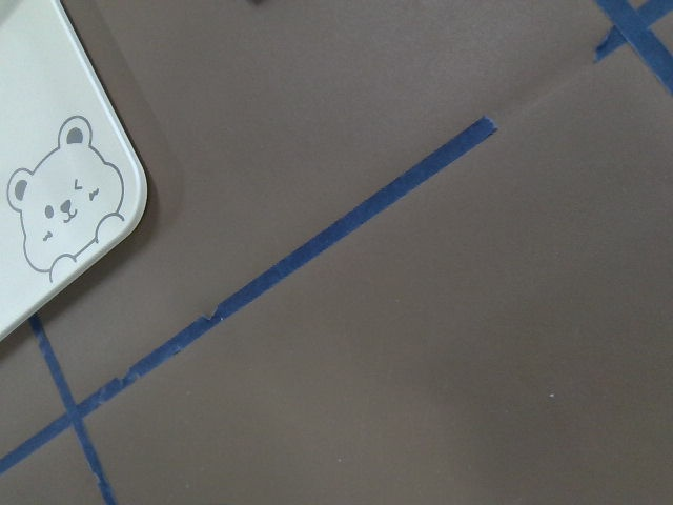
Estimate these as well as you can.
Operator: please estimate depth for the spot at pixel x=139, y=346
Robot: 12.3 in
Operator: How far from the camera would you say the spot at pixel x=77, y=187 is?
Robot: 13.2 in
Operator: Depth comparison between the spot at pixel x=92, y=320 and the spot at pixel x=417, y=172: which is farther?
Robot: the spot at pixel x=92, y=320
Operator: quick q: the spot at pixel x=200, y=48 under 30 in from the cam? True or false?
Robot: true
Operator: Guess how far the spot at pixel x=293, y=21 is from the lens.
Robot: 11.1 in
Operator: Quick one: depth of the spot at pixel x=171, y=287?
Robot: 12.0 in
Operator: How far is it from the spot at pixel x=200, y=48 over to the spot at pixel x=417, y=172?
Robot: 6.4 in
